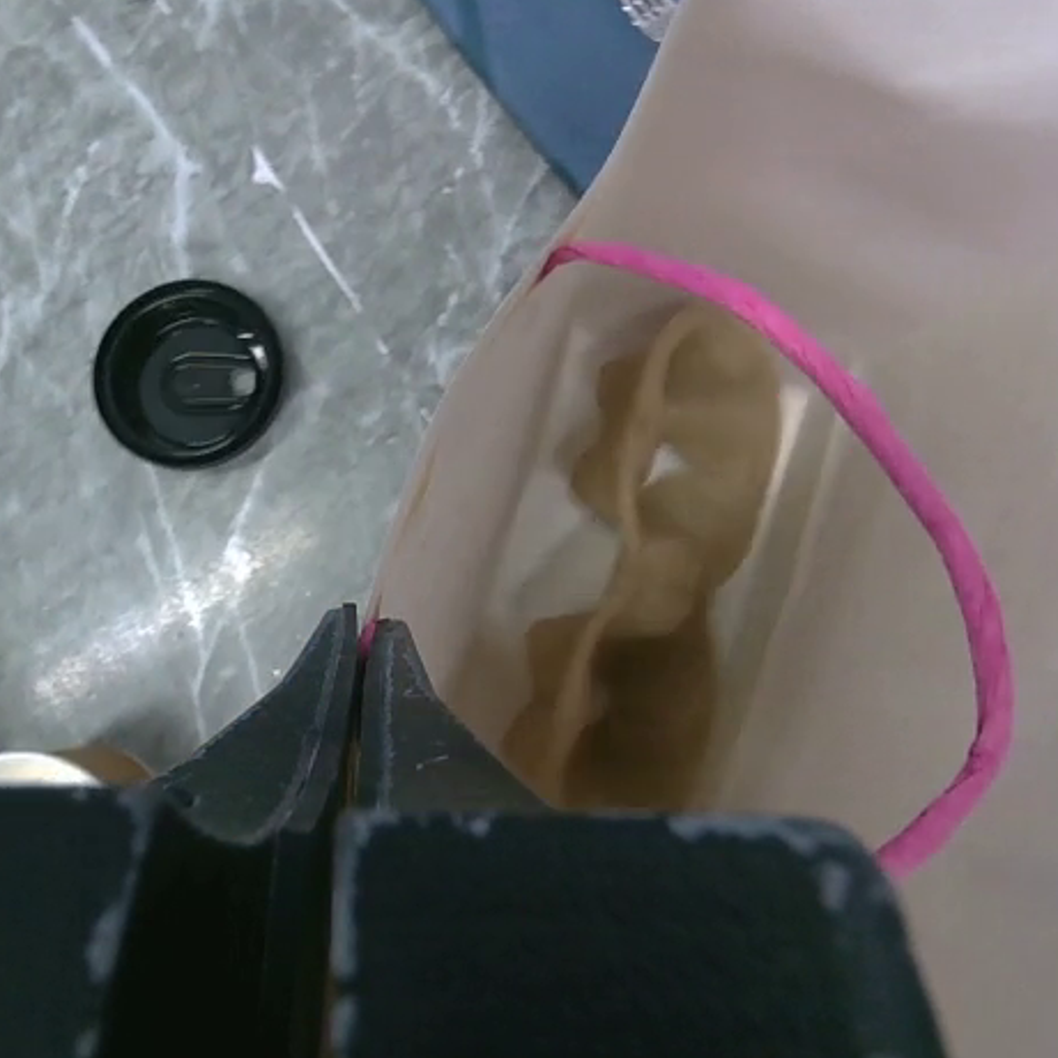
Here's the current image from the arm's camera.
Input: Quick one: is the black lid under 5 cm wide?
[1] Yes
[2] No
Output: 2
